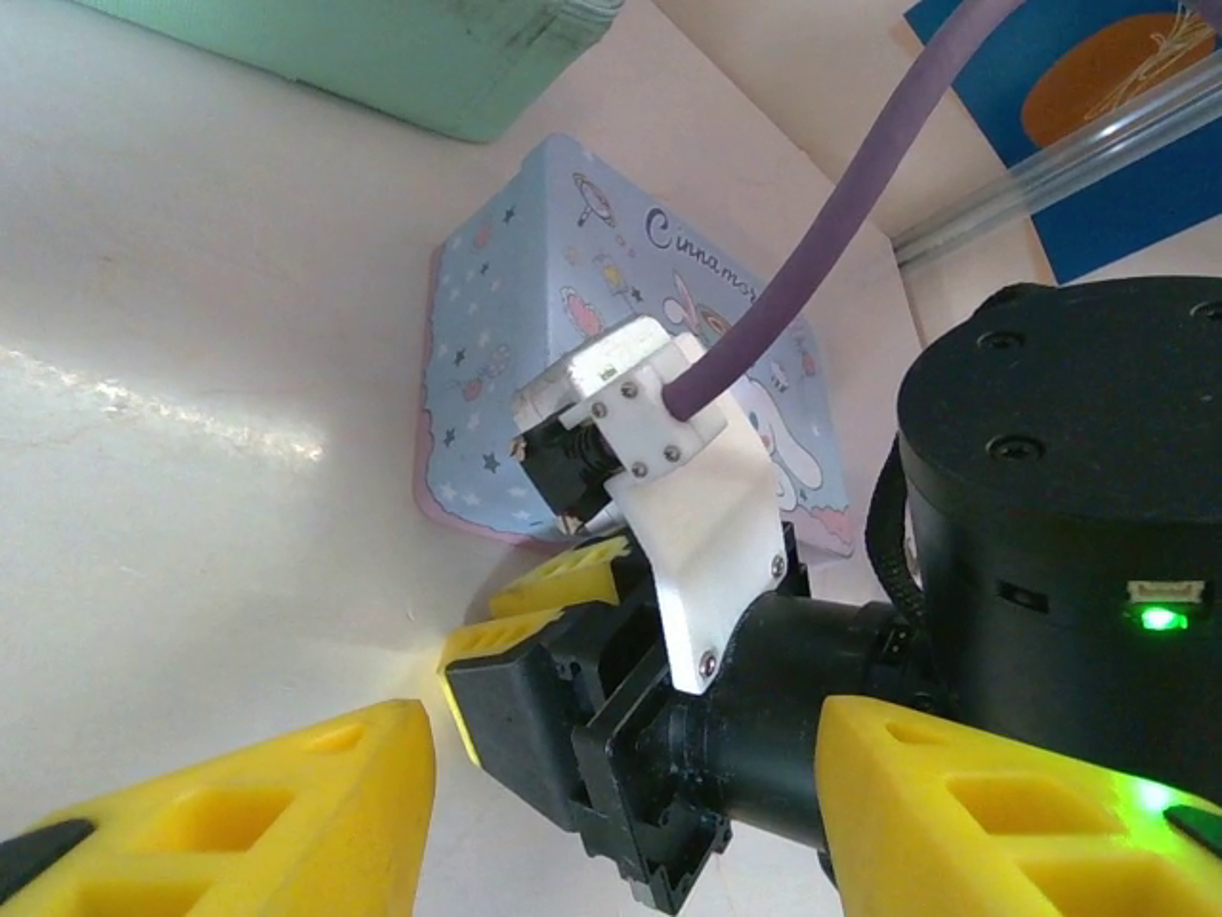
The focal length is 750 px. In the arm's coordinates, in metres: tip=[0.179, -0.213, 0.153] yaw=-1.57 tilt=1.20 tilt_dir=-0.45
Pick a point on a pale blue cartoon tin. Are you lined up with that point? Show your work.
Pale blue cartoon tin: pixel (569, 253)
Spot straight below the gripper: (182, 820)
Error right in the picture ≈ 0.045 m
Error up in the picture ≈ 0.165 m
Picture right, in the arm's axes = (cos(yaw), sin(yaw)) = (cos(-1.57), sin(-1.57)) = (0.001, -1.000)
Picture up, in the arm's axes = (-sin(yaw), cos(yaw)) = (1.000, 0.001)
Move = error right × picture right + error up × picture up = 0.045 × (0.001, -1.000) + 0.165 × (1.000, 0.001) = (0.165, -0.045) m
Target = tip + move = (0.179, -0.213) + (0.165, -0.045) = (0.344, -0.258) m
Length of the move = √(0.165² + (-0.045)²) = 0.171 m
Lined up (within 0.02 m)? 0.171 ≥ 0.02, so no
